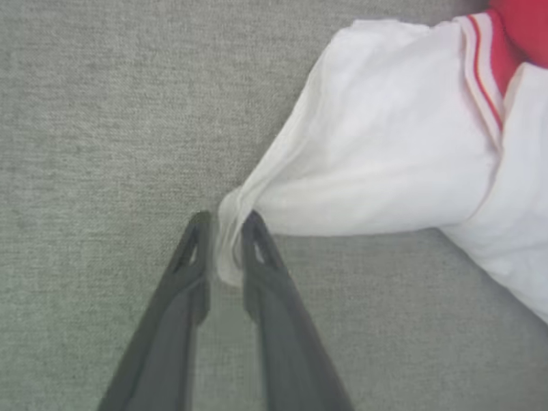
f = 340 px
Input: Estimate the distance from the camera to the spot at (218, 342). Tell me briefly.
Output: 5.1 inches, roughly.
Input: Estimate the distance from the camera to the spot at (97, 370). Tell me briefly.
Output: 4.7 inches, roughly.
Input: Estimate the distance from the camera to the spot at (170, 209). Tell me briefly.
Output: 5.0 inches, roughly.
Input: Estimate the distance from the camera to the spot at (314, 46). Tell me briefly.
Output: 5.8 inches, roughly.
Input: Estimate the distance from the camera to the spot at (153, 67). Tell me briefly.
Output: 5.1 inches, roughly.
